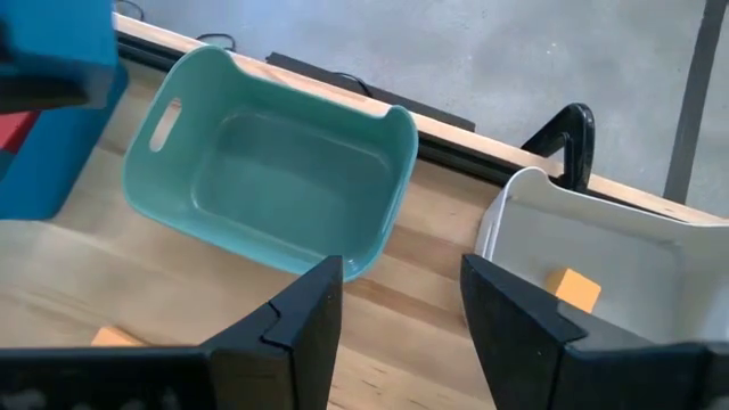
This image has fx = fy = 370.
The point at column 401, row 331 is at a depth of 328 mm.
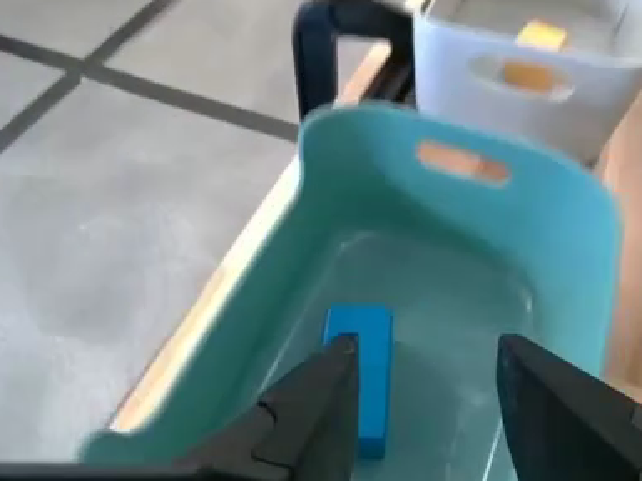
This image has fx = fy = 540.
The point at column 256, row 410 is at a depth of 73 mm.
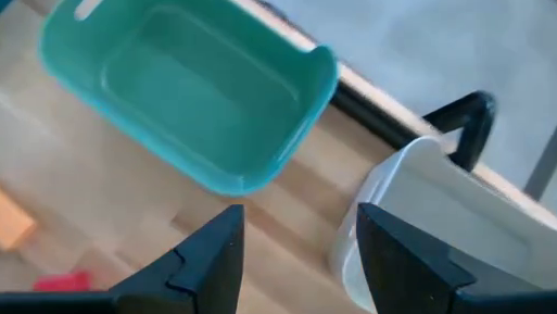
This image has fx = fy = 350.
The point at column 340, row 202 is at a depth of 347 mm.
